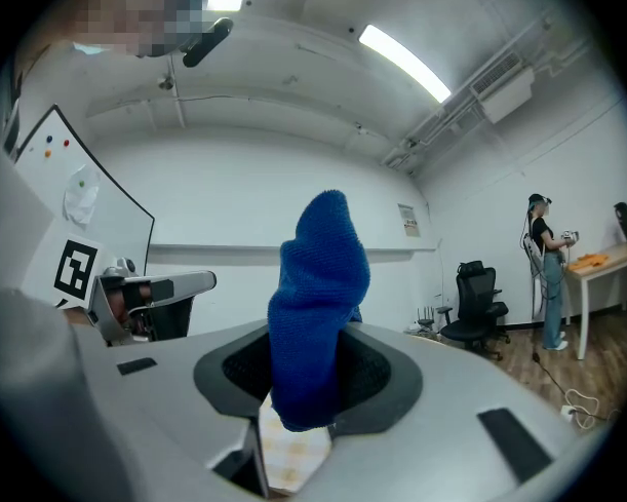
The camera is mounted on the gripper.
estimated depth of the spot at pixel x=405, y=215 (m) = 2.2
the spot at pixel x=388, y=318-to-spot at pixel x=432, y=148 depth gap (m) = 0.3
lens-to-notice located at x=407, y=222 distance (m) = 2.2
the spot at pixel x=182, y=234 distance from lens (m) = 1.1
